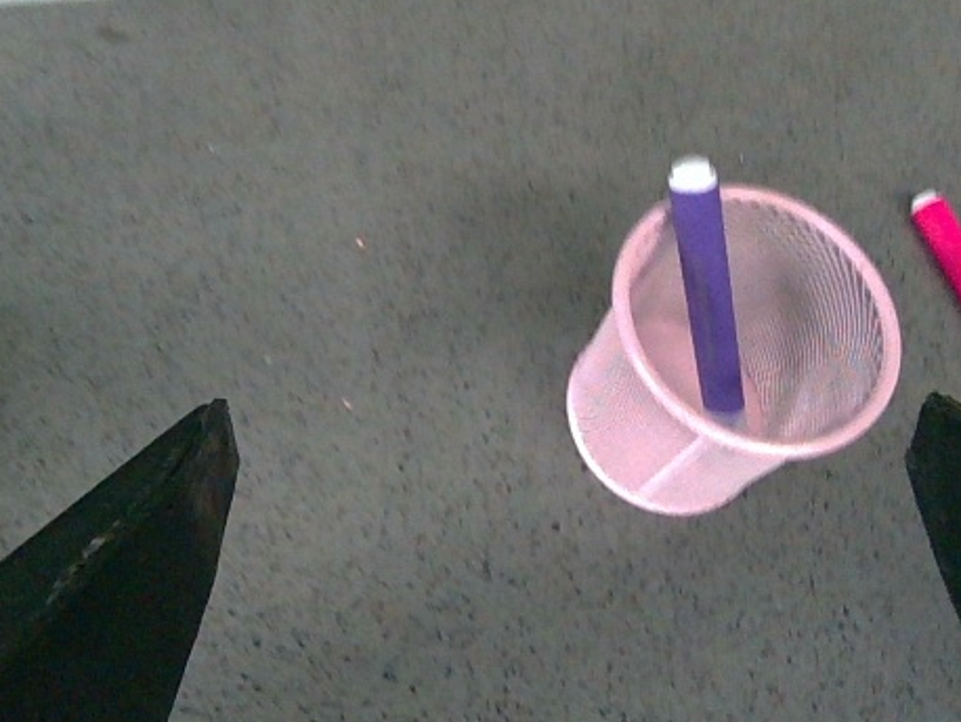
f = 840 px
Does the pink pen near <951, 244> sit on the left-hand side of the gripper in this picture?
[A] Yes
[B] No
[B]
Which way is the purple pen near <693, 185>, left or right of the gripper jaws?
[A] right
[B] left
[A]
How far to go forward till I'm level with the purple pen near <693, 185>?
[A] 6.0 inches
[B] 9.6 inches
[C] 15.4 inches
[A]
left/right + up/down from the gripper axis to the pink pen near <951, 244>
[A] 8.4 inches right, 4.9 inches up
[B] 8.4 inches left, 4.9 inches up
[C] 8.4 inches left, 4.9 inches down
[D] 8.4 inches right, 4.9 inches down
[D]
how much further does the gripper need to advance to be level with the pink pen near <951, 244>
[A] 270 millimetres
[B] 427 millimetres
[A]
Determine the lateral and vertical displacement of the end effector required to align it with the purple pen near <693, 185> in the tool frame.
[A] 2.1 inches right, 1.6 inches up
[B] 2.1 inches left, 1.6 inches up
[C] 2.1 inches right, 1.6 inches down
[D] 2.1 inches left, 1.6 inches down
[C]
